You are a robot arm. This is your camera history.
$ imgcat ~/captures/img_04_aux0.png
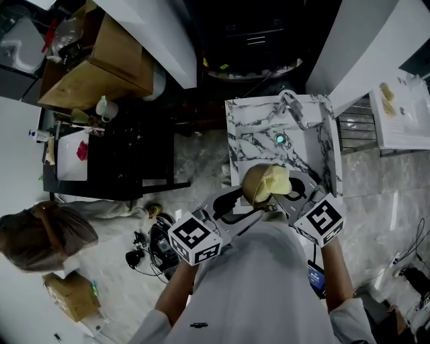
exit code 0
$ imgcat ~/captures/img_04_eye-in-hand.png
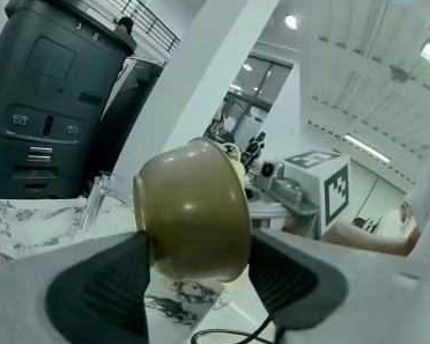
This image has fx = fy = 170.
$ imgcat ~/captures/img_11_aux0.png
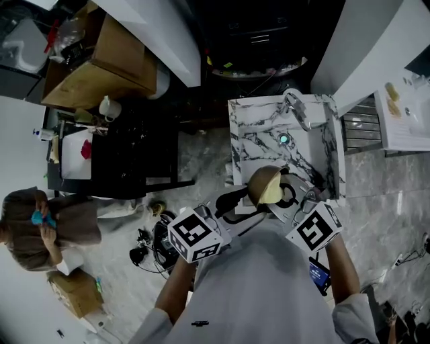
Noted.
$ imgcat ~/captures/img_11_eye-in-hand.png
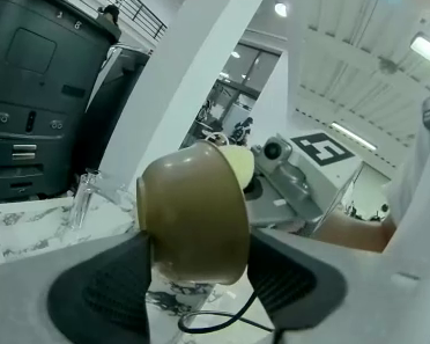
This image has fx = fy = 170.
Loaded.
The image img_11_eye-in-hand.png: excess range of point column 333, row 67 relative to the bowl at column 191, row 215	86.8 inches.
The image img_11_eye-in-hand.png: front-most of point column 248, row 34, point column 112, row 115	Point column 112, row 115.
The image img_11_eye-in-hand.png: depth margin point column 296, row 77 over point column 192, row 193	116.7 inches.
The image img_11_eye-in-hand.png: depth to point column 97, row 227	16.8 inches.
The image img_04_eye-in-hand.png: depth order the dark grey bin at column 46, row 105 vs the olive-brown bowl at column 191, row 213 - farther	The dark grey bin.
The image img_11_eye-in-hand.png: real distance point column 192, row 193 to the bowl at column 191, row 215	0.5 inches.
